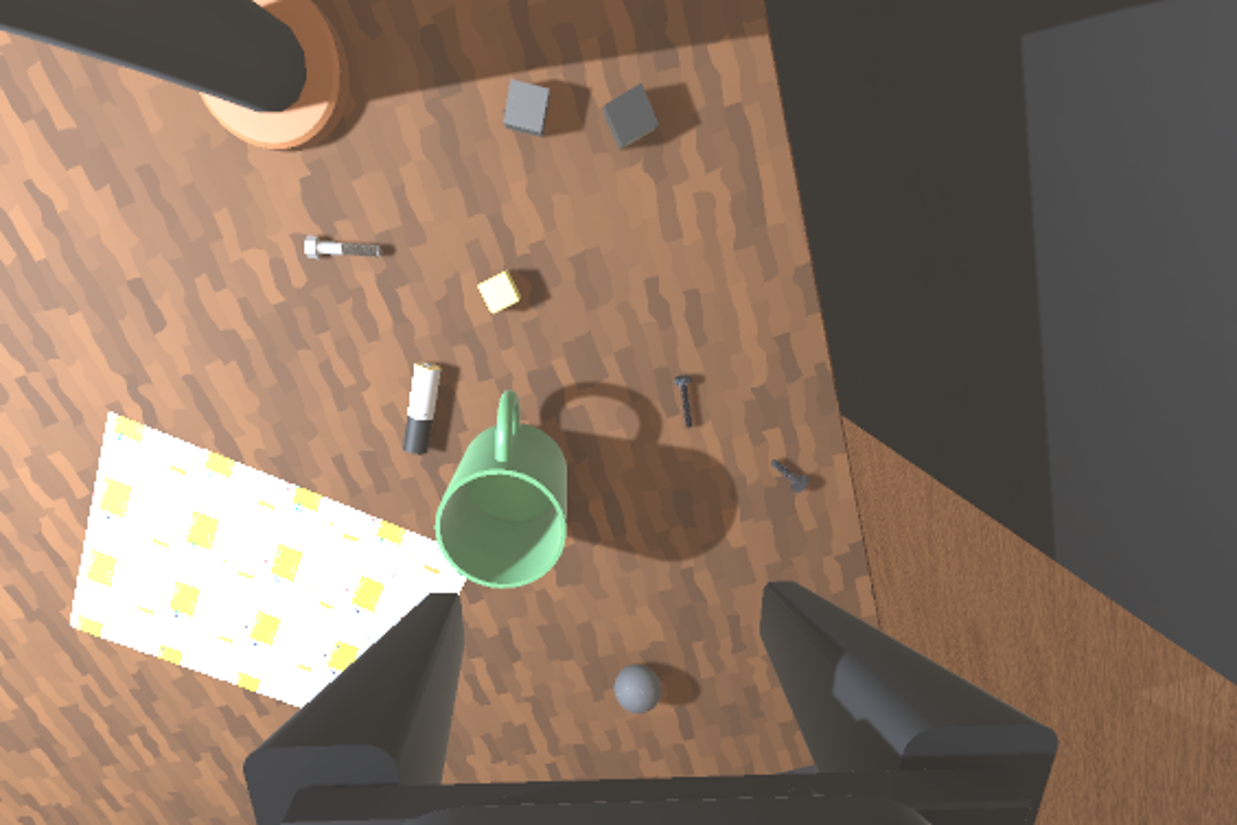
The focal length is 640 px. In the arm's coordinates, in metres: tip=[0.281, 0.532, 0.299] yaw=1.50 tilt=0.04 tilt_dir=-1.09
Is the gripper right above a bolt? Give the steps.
Bolt: pixel (684, 394)
Spot straight below the gripper: (584, 343)
Gap right in the picture ≈ 0.070 m
Gap up in the picture ≈ -0.037 m
Picture right, in the arm's axes = (cos(yaw), sin(yaw)) = (cos(1.50), sin(1.50)) = (0.071, 0.997)
Picture up, in the arm's axes = (-sin(yaw), cos(yaw)) = (-0.997, 0.071)
Move = gap right × picture right + gap up × picture up = 0.070 × (0.071, 0.997) + (-0.037) × (-0.997, 0.071) = (0.042, 0.067) m
Goal = tip + move = (0.281, 0.532) + (0.042, 0.067) = (0.323, 0.599) m
Length of the move = √(0.042² + 0.067²) = 0.079 m
Lined up (within 0.02 m)? 0.079 ≥ 0.02, so no
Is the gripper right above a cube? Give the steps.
Cube: pixel (526, 108)
Spot straight below the gripper: (584, 343)
Gap right in the picture ≈ -0.033 m
Gap up in the picture ≈ 0.144 m
Picture right, in the arm's axes = (cos(yaw), sin(yaw)) = (cos(1.50), sin(1.50)) = (0.071, 0.997)
Picture up, in the arm's axes = (-sin(yaw), cos(yaw)) = (-0.997, 0.071)
Move = gap right × picture right + gap up × picture up = -0.033 × (0.071, 0.997) + 0.144 × (-0.997, 0.071) = (-0.146, -0.023) m
Goal = tip + move = (0.281, 0.532) + (-0.146, -0.023) = (0.135, 0.509) m
Length of the move = √((-0.146)² + (-0.023)²) = 0.148 m
Lined up (within 0.02 m)? 0.148 ≥ 0.02, so no
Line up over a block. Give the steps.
Block: pixel (500, 292)
Spot straight below the gripper: (584, 343)
Gap right in the picture ≈ -0.056 m
Gap up in the picture ≈ 0.038 m
Picture right, in the arm's axes = (cos(yaw), sin(yaw)) = (cos(1.50), sin(1.50)) = (0.071, 0.997)
Picture up, in the arm's axes = (-sin(yaw), cos(yaw)) = (-0.997, 0.071)
Move = gap right × picture right + gap up × picture up = -0.056 × (0.071, 0.997) + 0.038 × (-0.997, 0.071) = (-0.042, -0.053) m
Goal = tip + move = (0.281, 0.532) + (-0.042, -0.053) = (0.239, 0.479) m
Length of the move = √((-0.042)² + (-0.053)²) = 0.068 m
Lined up before the move (within 0.02 m)? 0.068 ≥ 0.02, so no
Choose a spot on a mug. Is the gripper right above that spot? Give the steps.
Mug: pixel (506, 510)
Spot straight below the gripper: (584, 343)
Gap right in the picture ≈ -0.063 m
Gap up in the picture ≈ -0.128 m
Picture right, in the arm's axes = (cos(yaw), sin(yaw)) = (cos(1.50), sin(1.50)) = (0.071, 0.997)
Picture up, in the arm's axes = (-sin(yaw), cos(yaw)) = (-0.997, 0.071)
Move = gap right × picture right + gap up × picture up = -0.063 × (0.071, 0.997) + (-0.128) × (-0.997, 0.071) = (0.123, -0.072) m
Goal = tip + move = (0.281, 0.532) + (0.123, -0.072) = (0.404, 0.460) m
Length of the move = √(0.123² + (-0.072)²) = 0.143 m
Lined up (within 0.02 m)? 0.143 ≥ 0.02, so no
